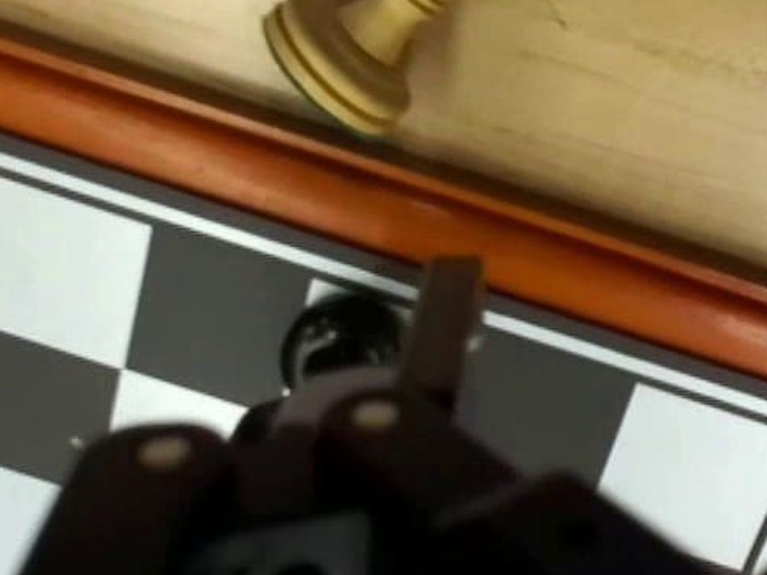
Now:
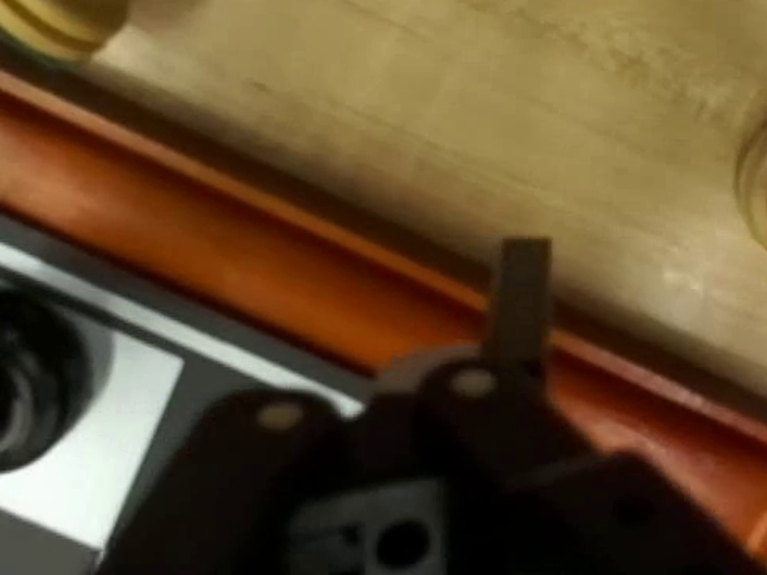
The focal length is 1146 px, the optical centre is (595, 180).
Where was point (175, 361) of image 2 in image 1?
hidden
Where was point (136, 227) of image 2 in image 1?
[430, 241]
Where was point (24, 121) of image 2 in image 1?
[349, 178]
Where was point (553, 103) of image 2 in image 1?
[716, 115]
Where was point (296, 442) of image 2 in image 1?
on the gripper
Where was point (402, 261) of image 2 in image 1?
[620, 245]
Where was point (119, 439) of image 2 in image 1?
hidden
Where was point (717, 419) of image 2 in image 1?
out of view
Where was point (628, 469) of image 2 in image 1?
on the gripper
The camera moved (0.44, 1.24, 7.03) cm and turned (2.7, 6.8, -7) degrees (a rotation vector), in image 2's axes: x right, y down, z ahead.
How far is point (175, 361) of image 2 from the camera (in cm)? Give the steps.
Same point in image 1: hidden, so can't triangulate
Depth by eye ≈ 19.1 cm
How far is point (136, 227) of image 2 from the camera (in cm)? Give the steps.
Same point in image 1: (430, 241)
Lens distortion: small
Without the rotation = (430, 241) rotated by (-2.7, -6.8, 7) degrees = (278, 268)
Disparity in x = 278 - 136 = 142 px
Pixels from centre = 278 - 595 = -317 px
Depth = (focal length · move right - pixels from centre · move ahead) / disparity = (1146 · 0.44 - (-317) · 7.03) / 142 = (504.24 - (-2228.51)) / 142 = 2732.75 / 142 = 19.2 cm
